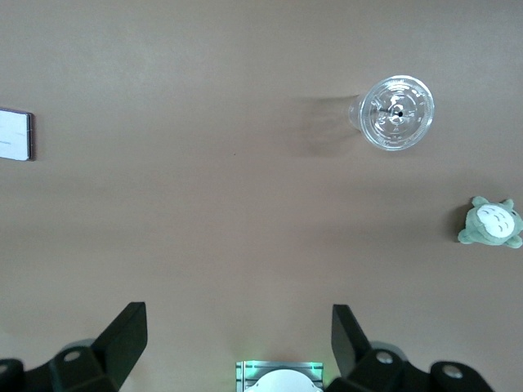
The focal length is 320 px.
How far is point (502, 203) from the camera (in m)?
0.599
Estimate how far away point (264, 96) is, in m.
0.551
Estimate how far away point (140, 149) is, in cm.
57.6
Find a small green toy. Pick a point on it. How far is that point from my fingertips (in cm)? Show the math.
Where the fingertips would meet: at (242, 312), depth: about 16.4 cm
Small green toy: at (493, 224), depth: about 54.5 cm
Forward = object depth - fingertip depth = 54.5 - 16.4 = 38.1 cm
Right of the fingertips: about 41.1 cm
Down from the fingertips: about -1.3 cm
Total distance = sqrt(forward^2 + right^2 + down^2) = sqrt(38.1^2 + 41.1^2 + (-1.3)^2) = 56.1 cm
